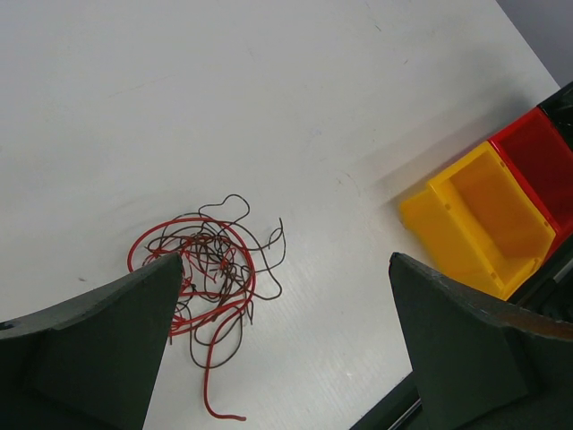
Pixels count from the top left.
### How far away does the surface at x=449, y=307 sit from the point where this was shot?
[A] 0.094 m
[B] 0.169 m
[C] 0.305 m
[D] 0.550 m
A

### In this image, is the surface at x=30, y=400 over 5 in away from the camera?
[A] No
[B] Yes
A

